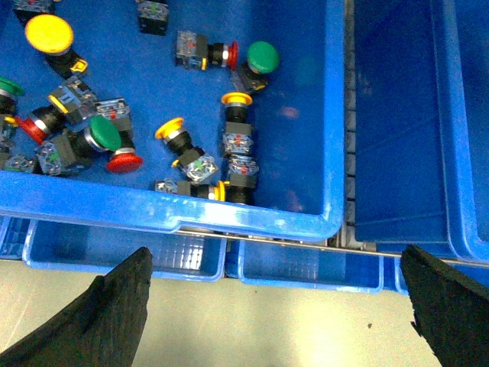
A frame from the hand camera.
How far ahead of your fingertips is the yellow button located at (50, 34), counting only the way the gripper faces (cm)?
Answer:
24.5 cm.
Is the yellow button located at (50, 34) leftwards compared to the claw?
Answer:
Yes.
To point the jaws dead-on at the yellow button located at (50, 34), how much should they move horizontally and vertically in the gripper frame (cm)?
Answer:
Left by 19.3 cm, up by 5.2 cm.
